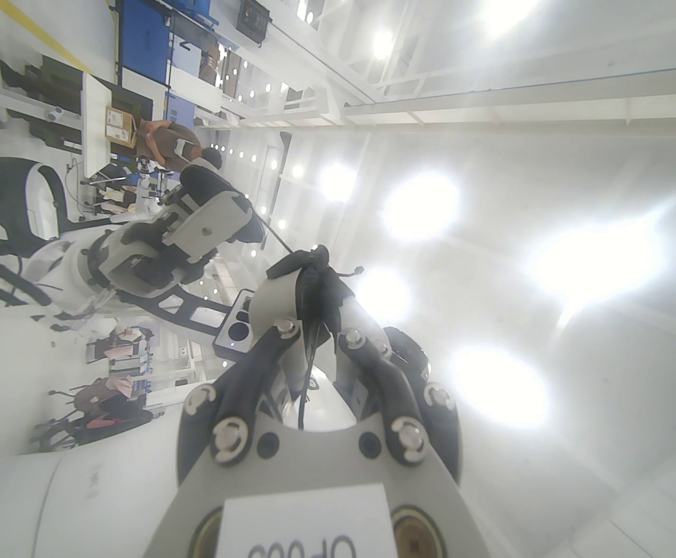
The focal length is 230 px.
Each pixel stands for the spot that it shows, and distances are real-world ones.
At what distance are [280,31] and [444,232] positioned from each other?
4.166 meters

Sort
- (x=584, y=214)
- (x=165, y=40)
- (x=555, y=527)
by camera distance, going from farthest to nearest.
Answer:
(x=165, y=40) → (x=555, y=527) → (x=584, y=214)

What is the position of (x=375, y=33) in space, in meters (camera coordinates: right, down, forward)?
(0.790, -3.841, 3.708)

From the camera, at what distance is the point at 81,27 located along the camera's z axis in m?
2.837

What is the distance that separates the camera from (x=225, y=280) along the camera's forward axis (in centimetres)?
592.7

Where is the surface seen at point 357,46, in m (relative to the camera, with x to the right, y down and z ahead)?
(0.553, -3.888, 3.979)

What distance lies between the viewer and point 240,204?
0.441 feet

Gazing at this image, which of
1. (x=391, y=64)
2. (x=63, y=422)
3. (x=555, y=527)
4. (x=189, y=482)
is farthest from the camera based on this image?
(x=391, y=64)

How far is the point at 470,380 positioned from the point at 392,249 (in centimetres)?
200.7

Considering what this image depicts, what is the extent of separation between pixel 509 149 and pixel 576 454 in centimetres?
308.1

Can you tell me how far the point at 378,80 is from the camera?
3840mm

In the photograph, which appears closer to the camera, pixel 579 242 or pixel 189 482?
pixel 189 482

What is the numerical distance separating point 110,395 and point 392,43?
20.342 feet

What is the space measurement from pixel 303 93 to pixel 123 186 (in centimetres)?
402.3

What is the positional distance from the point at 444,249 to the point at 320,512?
3432mm

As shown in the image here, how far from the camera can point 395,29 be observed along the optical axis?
346.4 cm

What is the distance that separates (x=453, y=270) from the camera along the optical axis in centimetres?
298.8

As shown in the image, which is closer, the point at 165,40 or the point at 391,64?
the point at 391,64

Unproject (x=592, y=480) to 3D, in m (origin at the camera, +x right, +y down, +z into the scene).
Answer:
(2.421, 1.837, 2.130)

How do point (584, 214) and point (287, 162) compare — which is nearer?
point (584, 214)

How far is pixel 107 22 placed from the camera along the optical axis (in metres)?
3.553

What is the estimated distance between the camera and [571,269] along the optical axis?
7.110 ft

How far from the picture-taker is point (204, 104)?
5.466 metres
